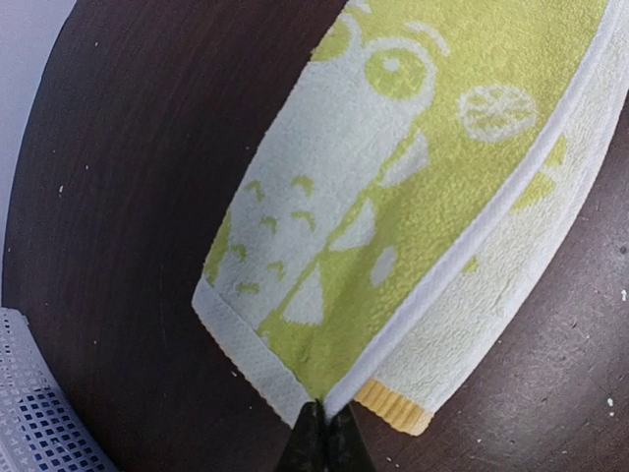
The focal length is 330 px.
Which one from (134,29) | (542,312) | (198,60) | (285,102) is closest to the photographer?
(542,312)

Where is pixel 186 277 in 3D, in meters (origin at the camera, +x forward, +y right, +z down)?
(0.177, -0.078, 0.018)

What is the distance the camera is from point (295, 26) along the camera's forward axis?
0.475ft

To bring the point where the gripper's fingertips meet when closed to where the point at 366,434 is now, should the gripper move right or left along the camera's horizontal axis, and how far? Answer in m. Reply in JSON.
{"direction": "right", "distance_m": 0.020}

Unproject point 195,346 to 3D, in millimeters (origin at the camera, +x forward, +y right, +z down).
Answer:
(178, -75, 59)

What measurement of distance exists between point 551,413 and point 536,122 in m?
0.124

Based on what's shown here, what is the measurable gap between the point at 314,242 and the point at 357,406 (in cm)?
8.0

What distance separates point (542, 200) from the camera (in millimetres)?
106

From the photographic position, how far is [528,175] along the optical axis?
0.106 metres

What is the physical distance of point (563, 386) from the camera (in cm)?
10.9

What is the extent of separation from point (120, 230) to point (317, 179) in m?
0.150

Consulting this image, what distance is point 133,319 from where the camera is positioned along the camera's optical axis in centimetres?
19.9

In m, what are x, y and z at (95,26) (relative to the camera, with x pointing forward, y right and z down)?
(0.218, -0.220, -0.212)

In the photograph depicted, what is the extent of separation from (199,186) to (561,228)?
175 mm

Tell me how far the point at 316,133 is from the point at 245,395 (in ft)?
0.463

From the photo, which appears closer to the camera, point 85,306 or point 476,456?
point 476,456

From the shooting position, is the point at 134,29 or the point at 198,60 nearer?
the point at 198,60

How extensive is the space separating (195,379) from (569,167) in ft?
0.723

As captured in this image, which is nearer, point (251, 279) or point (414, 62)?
point (414, 62)

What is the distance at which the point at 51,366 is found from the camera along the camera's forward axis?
0.897 feet

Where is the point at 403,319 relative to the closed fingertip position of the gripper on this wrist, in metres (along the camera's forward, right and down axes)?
(0.024, 0.028, -0.026)

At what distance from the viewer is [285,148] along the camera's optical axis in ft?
0.483

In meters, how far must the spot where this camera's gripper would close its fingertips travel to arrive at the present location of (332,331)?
0.041

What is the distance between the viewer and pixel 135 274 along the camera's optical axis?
0.195 meters

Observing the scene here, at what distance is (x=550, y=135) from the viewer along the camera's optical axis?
101mm

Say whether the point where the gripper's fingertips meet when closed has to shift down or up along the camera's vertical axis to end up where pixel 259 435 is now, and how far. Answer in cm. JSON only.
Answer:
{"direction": "down", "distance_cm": 5.5}

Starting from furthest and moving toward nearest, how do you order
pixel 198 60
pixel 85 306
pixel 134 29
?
pixel 85 306
pixel 134 29
pixel 198 60
